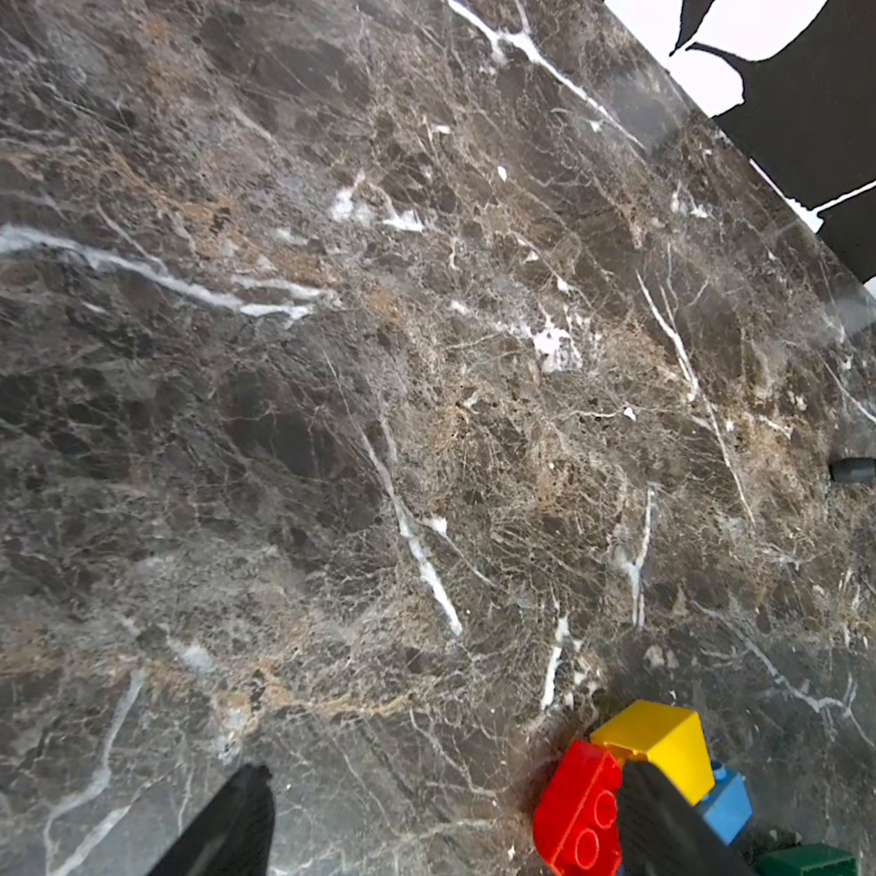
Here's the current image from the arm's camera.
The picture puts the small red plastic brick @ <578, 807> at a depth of 21 centimeters.
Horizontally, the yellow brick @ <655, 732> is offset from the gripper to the right.
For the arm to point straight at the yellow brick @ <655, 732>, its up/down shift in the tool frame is 11 centimeters down.
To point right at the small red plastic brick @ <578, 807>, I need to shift 5 centimeters right and 11 centimeters down.
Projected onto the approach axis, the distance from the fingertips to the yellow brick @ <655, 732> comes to 10 centimeters.
